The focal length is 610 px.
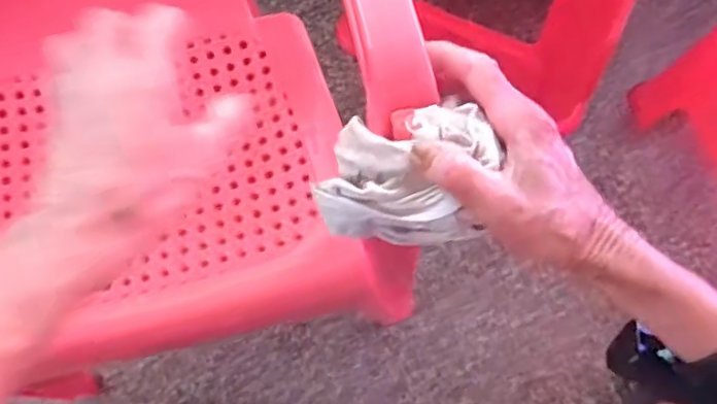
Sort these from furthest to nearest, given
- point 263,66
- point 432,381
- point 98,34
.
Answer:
point 432,381, point 263,66, point 98,34

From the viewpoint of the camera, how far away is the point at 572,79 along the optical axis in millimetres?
807

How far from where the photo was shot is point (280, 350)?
82.2cm

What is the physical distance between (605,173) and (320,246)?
587 millimetres

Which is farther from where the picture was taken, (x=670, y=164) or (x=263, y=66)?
(x=670, y=164)

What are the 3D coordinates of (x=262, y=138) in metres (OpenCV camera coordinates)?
(-0.083, -0.055, 0.528)

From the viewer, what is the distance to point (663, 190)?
89.4 centimetres

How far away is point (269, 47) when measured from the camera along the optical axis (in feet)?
1.798

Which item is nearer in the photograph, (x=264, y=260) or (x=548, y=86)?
(x=264, y=260)

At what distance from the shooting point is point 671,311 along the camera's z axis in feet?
1.037

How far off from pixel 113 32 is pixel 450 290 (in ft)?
2.084

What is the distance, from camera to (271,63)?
0.545 metres

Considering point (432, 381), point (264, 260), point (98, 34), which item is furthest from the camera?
point (432, 381)

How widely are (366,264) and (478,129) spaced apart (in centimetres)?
18.1

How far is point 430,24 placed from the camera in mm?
817

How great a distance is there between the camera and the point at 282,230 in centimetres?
48.9

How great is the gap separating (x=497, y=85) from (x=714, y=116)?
563 mm

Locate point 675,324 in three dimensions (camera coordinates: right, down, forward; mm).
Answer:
(165, 64, 318)

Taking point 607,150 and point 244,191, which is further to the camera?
point 607,150

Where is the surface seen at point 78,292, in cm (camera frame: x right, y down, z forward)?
(-11.5, 3.7, 25.1)

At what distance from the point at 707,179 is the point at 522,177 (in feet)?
2.251

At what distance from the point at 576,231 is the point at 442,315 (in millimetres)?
547

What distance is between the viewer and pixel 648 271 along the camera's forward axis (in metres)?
0.312
